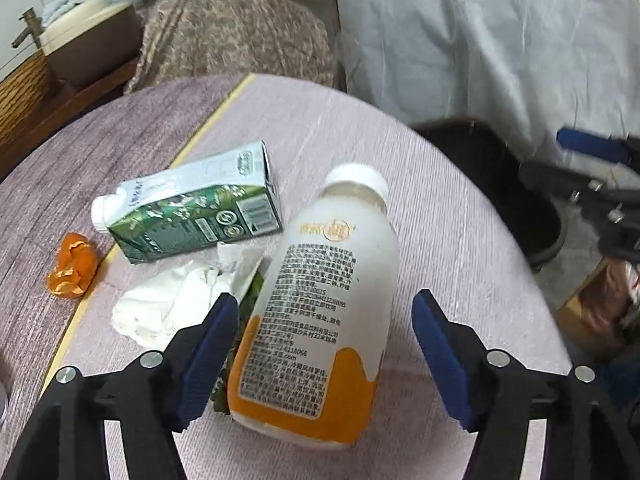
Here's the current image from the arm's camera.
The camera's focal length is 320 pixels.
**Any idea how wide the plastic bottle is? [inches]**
Approximately 2 in

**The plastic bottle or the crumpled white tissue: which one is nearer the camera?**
The plastic bottle

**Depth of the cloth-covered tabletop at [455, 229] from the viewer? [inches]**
Approximately 8 in

